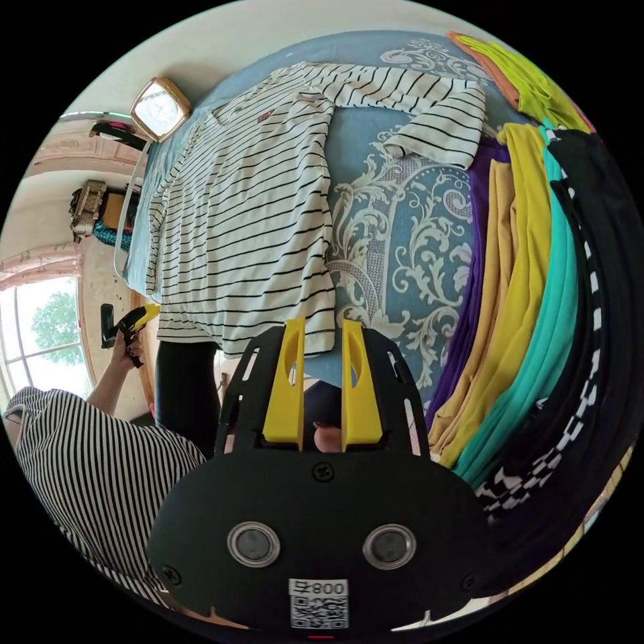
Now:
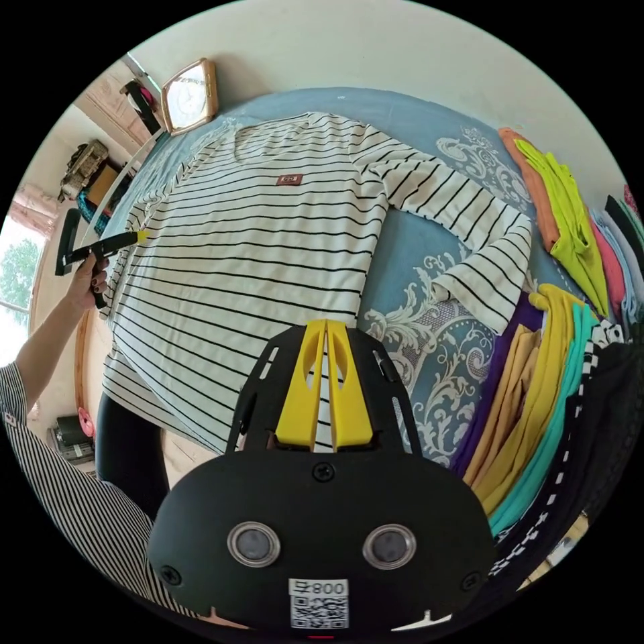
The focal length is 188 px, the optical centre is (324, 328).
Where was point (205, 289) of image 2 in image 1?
[218, 223]
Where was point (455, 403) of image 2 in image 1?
[443, 244]
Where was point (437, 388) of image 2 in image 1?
[416, 230]
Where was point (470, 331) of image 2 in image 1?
[439, 176]
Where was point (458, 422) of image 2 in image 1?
[454, 265]
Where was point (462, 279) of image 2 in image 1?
[409, 133]
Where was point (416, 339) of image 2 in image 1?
[383, 193]
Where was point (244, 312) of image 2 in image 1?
[246, 224]
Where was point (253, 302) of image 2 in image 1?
[251, 214]
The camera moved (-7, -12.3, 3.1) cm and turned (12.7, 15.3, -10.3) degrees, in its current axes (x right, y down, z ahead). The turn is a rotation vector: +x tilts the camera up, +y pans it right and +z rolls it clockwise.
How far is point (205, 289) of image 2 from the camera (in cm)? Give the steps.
Same point in image 1: (218, 223)
Lens distortion: too large to triangulate
Depth by eye ~ 26.1 cm
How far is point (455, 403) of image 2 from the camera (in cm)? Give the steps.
Same point in image 1: (443, 244)
Lens distortion: too large to triangulate
Depth by eye ~ 19.0 cm
